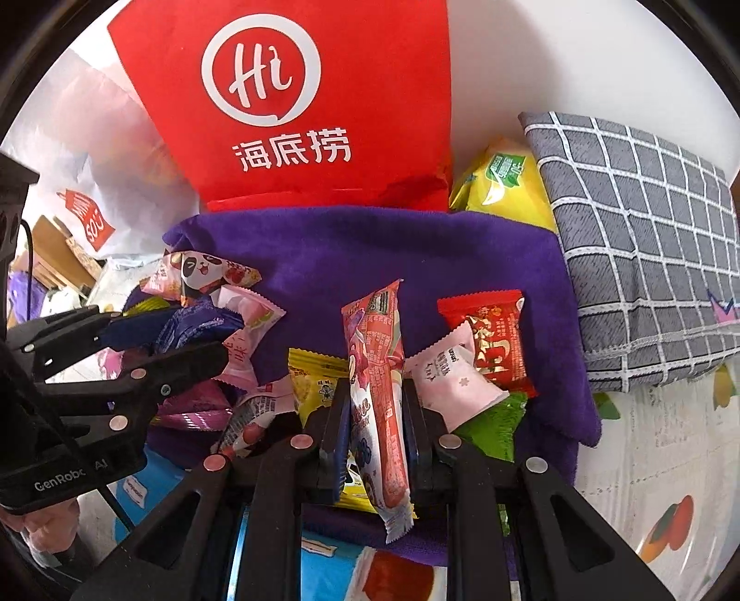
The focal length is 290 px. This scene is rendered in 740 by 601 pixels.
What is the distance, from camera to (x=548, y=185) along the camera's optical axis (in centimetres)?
16.8

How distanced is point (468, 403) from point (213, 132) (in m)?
0.237

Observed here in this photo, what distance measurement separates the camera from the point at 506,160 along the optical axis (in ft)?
0.628

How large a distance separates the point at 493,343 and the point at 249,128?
21.0 centimetres

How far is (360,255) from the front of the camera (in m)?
0.218

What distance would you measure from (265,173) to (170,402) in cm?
18.0

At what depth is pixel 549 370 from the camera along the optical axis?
13.8 centimetres

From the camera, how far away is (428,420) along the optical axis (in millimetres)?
92

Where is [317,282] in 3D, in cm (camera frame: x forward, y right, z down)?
(21.4, -4.5, -2.5)

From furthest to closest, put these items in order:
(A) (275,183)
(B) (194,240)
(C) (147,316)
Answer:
(B) (194,240)
(A) (275,183)
(C) (147,316)

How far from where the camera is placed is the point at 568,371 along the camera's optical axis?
0.129 metres

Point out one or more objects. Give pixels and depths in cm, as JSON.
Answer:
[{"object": "yellow-green packet", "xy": [504, 185], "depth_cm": 18.6}, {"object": "tall red paper bag", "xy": [296, 102], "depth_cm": 13.3}, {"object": "pink panda packet", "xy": [204, 273], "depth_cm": 18.0}, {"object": "pale pink packet", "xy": [453, 379], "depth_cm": 11.9}, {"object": "long pink-red stick packet", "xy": [377, 379], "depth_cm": 10.1}, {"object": "purple towel", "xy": [370, 250], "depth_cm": 21.6}]

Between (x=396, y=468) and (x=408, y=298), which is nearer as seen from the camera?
(x=396, y=468)

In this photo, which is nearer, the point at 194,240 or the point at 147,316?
the point at 147,316

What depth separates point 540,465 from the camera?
6.2cm

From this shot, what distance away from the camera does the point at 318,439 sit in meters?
0.081

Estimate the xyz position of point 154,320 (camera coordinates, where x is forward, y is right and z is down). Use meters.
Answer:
(0.124, -0.124, 0.003)

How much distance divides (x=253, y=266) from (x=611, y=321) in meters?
0.277
